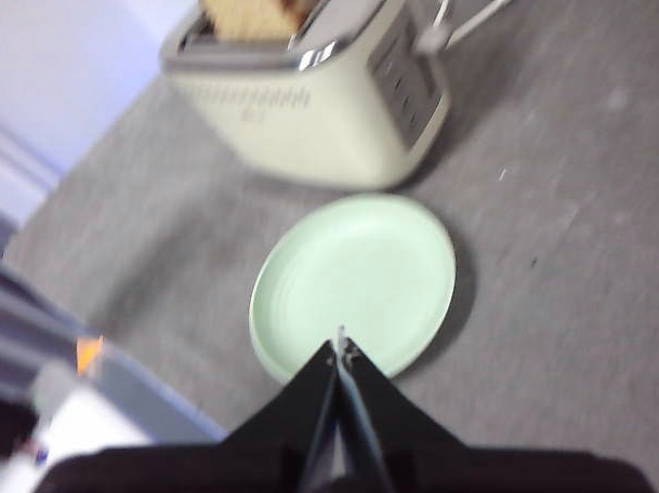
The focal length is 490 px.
> Looking from the camera, where would a wedge on the toaster at (339, 105) stop it from drifting sideways into the bread at (238, 18), left or right?
left
> If a person looks straight into the lens, is the bread at (238, 18) on their left side relative to the toaster at (339, 105)?
no
> Scanning the photo bottom row first and moving up, which gets encountered later, the toaster at (339, 105) or the bread at (238, 18)?
the bread
